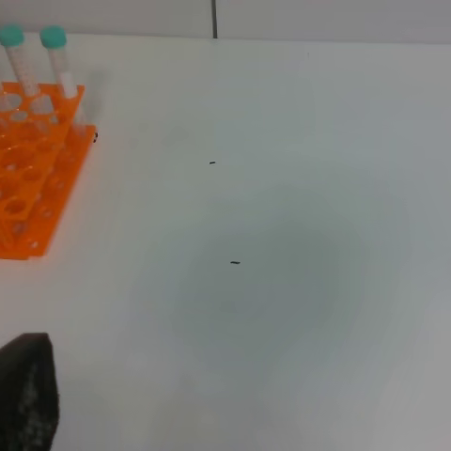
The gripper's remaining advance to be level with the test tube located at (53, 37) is 40.2 cm.
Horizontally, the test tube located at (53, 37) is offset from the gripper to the left.
